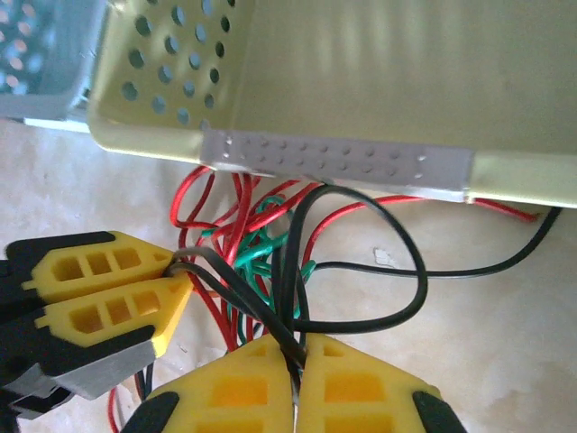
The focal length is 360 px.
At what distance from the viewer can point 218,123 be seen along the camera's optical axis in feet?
0.670

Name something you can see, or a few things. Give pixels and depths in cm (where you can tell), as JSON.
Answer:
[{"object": "pale yellow basket", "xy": [361, 81], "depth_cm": 17.9}, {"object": "black cable", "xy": [451, 273]}]

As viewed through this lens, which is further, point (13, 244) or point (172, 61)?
point (172, 61)

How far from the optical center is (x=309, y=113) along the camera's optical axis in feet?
0.622

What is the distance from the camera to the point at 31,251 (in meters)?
0.136

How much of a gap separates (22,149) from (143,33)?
9.12 inches

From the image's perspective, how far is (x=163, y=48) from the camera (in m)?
0.164

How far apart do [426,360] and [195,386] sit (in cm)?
12.4

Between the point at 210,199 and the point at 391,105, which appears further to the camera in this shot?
the point at 210,199

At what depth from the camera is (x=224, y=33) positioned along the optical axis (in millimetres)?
196

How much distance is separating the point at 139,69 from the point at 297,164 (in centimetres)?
10.3

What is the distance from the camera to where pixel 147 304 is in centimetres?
14.9

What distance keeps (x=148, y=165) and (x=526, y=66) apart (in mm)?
219

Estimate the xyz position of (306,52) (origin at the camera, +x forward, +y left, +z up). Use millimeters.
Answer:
(195, -10, 92)

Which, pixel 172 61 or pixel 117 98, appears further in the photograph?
pixel 172 61

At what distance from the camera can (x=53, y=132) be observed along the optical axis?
293mm

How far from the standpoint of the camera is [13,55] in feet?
0.929

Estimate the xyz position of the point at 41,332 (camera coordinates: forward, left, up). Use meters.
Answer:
(0.119, 0.084, -0.038)
